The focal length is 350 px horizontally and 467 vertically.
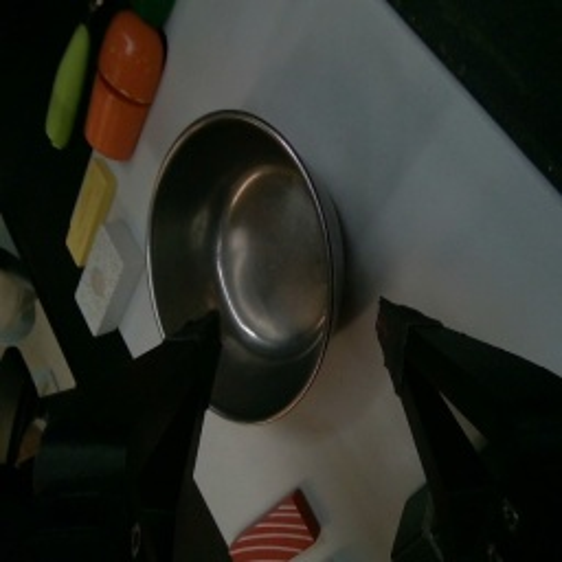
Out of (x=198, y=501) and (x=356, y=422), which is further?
(x=198, y=501)

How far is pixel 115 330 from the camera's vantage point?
0.31m

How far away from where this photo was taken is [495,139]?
147mm

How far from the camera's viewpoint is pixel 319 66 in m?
0.18

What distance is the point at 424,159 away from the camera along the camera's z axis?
0.531 feet

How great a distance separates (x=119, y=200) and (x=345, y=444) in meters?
0.23

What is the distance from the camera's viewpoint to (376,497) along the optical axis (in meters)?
0.20

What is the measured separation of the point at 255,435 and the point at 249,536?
58mm

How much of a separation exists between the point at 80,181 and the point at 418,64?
298mm

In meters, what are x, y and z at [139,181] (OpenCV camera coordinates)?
(-0.112, -0.058, 0.268)

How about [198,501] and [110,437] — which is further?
[198,501]

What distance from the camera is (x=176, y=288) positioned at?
0.20 metres

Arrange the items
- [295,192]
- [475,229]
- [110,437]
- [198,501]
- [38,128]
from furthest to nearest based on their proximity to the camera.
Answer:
[38,128], [198,501], [295,192], [475,229], [110,437]

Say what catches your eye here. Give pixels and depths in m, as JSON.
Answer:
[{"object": "bowl", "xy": [242, 260], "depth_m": 0.214}]

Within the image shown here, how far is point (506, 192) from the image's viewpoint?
14.7 cm

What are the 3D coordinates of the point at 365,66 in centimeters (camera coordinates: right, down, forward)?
(4.2, -8.0, 17.2)

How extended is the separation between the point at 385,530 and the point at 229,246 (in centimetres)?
15.4

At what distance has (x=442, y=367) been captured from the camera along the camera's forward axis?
0.319 feet
